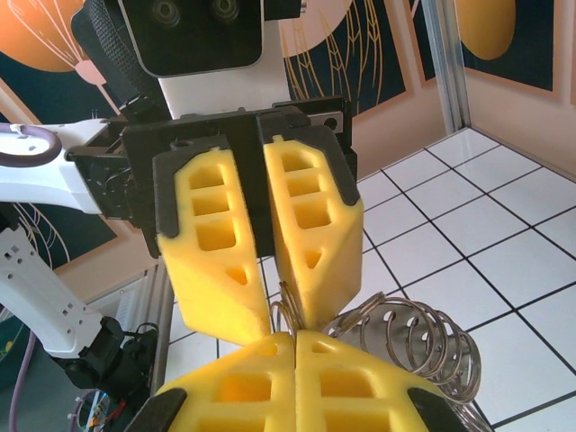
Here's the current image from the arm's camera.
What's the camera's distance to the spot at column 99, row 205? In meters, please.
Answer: ~0.25 metres
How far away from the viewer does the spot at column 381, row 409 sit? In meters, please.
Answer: ~0.06 metres
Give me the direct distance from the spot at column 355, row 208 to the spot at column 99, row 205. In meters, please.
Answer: ~0.21 metres
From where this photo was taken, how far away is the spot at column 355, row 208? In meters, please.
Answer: ~0.10 metres
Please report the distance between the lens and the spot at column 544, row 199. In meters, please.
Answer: ~0.52 metres
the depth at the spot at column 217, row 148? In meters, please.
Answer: ~0.12 metres
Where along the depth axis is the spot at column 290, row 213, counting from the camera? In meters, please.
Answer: ~0.10 metres
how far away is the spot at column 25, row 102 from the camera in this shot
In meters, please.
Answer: ~0.62 metres
